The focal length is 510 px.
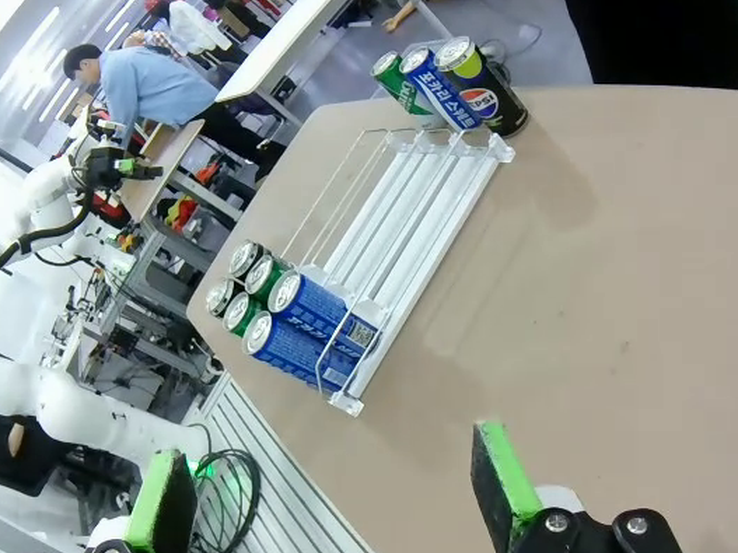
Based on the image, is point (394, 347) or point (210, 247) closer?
point (394, 347)

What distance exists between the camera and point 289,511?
2.558ft

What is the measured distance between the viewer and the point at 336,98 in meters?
3.719

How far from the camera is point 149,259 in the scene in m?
2.503

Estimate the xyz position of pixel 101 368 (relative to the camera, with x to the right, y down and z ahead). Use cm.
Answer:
(-191.9, 63.9, 326.2)

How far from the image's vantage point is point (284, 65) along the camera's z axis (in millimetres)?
1958

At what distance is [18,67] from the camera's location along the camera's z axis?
12.654 ft

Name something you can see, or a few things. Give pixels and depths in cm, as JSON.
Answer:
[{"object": "rack", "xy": [411, 199], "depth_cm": 71.0}]

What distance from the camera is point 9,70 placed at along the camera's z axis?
3.638 m

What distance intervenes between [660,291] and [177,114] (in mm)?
2614

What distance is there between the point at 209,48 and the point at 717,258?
448.8 cm

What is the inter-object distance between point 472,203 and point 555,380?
0.881 ft

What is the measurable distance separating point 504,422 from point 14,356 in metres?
2.630

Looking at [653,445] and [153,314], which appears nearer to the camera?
[653,445]

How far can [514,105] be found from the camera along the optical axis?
23.99 inches

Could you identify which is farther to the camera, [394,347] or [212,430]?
[212,430]

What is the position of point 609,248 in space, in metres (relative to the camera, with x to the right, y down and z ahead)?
(0.230, -0.029, 0.450)

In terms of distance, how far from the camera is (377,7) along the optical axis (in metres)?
4.305
